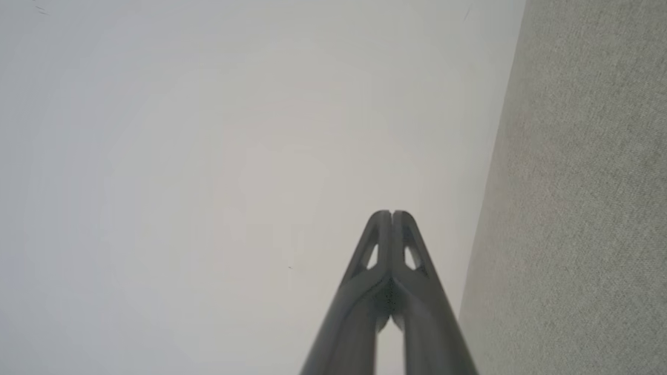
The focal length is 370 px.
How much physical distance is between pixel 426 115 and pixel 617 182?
1.402ft

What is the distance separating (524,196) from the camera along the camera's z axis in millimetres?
288

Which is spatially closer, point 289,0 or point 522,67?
point 522,67

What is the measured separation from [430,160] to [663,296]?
1.609 ft

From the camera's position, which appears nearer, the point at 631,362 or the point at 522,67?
the point at 631,362

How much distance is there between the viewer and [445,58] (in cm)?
52.2

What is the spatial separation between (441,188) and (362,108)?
0.682 ft

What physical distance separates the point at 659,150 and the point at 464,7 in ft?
1.360

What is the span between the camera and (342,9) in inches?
20.06

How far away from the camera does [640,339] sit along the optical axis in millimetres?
156

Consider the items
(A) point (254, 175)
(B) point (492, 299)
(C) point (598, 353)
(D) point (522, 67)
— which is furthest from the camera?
(A) point (254, 175)

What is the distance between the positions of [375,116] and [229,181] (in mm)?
261

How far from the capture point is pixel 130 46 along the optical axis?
0.528 metres

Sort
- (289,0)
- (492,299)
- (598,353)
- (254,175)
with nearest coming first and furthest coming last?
(598,353) → (492,299) → (289,0) → (254,175)

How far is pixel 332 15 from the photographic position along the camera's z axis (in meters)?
0.516

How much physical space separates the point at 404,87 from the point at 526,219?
1.093 feet

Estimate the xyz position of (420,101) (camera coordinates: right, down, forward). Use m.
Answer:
(0.138, -0.137, 0.567)

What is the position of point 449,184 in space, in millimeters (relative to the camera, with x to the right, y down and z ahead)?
(208, -3, 642)

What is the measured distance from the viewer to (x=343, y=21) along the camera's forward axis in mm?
520

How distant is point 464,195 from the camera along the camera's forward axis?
651 millimetres

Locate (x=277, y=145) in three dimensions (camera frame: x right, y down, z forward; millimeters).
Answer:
(-90, -69, 624)

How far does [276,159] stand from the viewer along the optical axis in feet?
2.075

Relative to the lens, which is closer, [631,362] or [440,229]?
[631,362]
